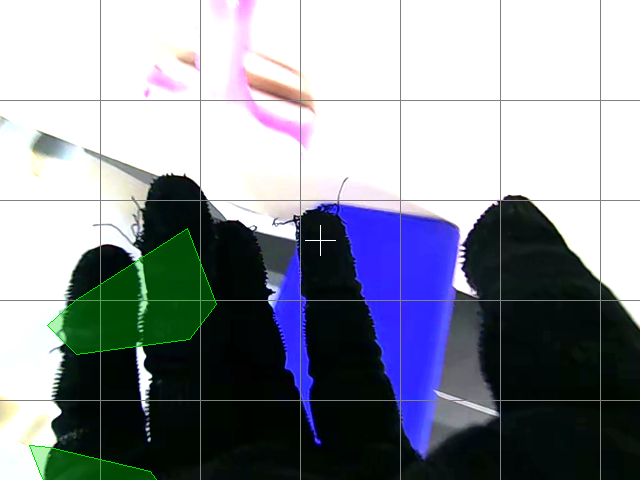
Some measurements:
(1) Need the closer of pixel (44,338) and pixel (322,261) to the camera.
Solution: pixel (322,261)
